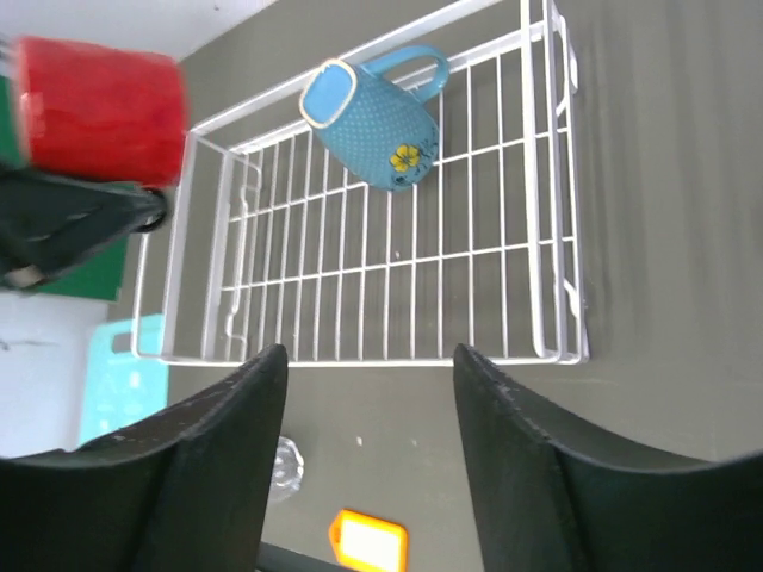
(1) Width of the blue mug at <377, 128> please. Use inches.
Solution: About 4.4 inches, judging by the image.
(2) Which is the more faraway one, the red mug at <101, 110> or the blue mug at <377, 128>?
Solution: I'd go with the blue mug.
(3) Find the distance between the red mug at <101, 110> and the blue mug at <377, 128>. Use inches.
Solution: Looks like 7.2 inches.
